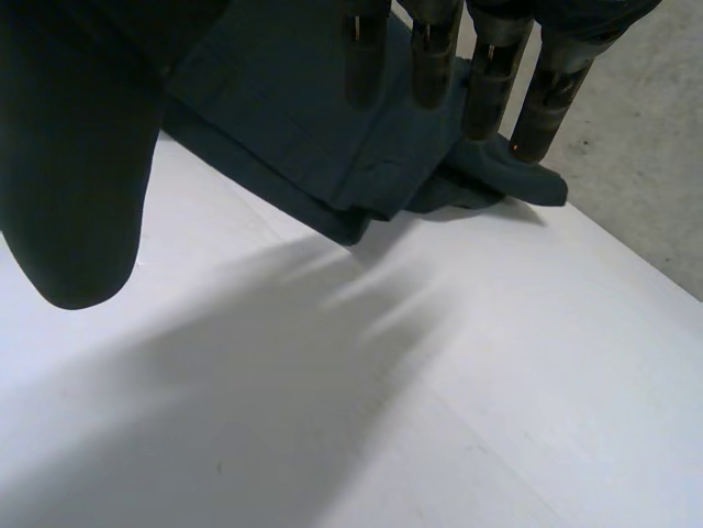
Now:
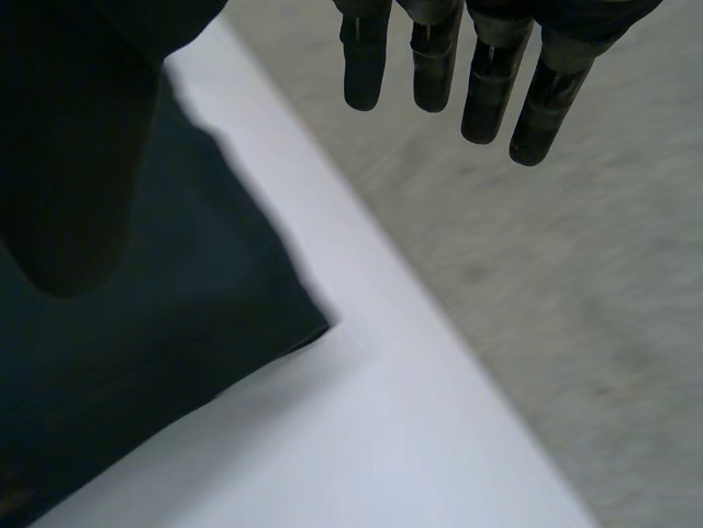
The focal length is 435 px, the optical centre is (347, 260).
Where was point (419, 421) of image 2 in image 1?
[573, 268]
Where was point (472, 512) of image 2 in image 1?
[642, 330]
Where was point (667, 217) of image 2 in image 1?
out of view
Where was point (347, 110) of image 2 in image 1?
hidden
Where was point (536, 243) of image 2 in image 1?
[639, 99]
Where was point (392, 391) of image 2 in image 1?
[543, 247]
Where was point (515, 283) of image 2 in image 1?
[625, 143]
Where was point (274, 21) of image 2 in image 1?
out of view
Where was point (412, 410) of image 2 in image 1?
[564, 261]
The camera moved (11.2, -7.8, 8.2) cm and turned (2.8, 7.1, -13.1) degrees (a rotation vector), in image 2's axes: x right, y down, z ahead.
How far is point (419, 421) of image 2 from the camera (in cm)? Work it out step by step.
In image 1: (573, 268)
Lens distortion: small
With the camera's turn undone = (573, 268) rotated by (-2.8, -7.1, 13.1) degrees = (500, 331)
Disparity in y = 331 - 421 = -90 px
Pixels from centre = 331 - 260 = 71 px
Depth = (focal length × move down - pixels from centre × move ahead) / disparity = (435 × (-7.8) - 71 × 8.2) / (-90) = (-3393 - 582.2) / (-90) = -3975.2 / (-90) = 44.2 cm
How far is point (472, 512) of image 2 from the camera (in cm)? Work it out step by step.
In image 1: (642, 330)
Lens distortion: small
With the camera's turn undone = (642, 330) rotated by (-2.8, -7.1, 13.1) degrees = (549, 402)
Disparity in y = 402 - 512 = -110 px
Pixels from centre = 402 - 260 = 142 px
Depth = (focal length × move down - pixels from centre × move ahead) / disparity = (435 × (-7.8) - 142 × 8.2) / (-110) = (-3393 - 1164.4) / (-110) = -4557.4 / (-110) = 41.4 cm
